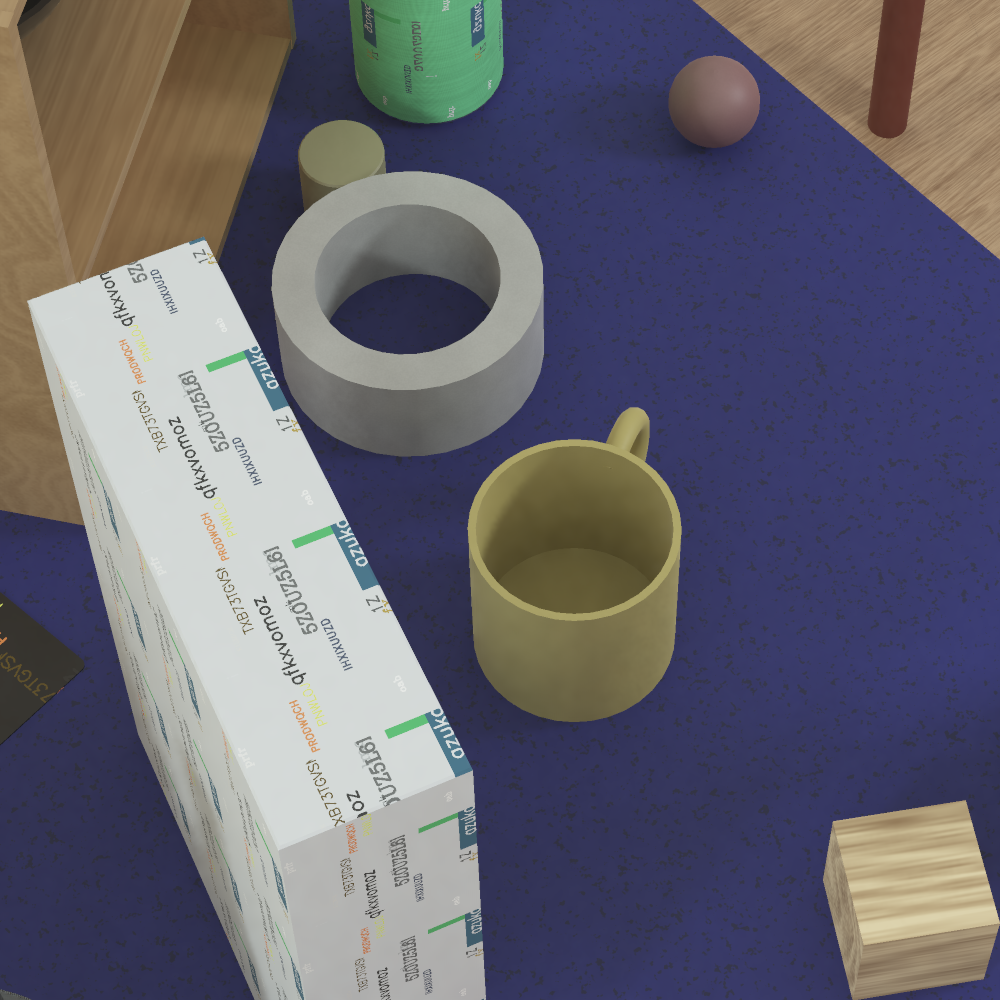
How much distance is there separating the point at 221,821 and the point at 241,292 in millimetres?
374

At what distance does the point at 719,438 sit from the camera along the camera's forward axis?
48.59 inches

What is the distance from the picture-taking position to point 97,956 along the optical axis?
43.91 inches

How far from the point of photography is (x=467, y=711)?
116.8 centimetres

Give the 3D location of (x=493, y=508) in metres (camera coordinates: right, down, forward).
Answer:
(-0.002, 0.003, 1.146)

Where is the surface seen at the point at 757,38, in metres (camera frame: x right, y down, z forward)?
(0.187, -0.335, 2.179)

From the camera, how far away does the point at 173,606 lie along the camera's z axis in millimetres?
864

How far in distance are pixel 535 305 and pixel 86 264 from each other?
204mm

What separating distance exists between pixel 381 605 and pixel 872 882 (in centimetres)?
28.8

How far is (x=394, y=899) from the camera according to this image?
2.887 ft

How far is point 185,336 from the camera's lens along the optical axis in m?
0.915

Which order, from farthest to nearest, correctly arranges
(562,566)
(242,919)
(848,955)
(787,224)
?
1. (787,224)
2. (562,566)
3. (848,955)
4. (242,919)

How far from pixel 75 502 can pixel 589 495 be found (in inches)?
8.19

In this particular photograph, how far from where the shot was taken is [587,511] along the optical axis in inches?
46.39

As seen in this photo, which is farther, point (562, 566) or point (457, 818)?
point (562, 566)

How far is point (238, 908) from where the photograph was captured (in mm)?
1021

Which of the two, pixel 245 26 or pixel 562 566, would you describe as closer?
pixel 562 566
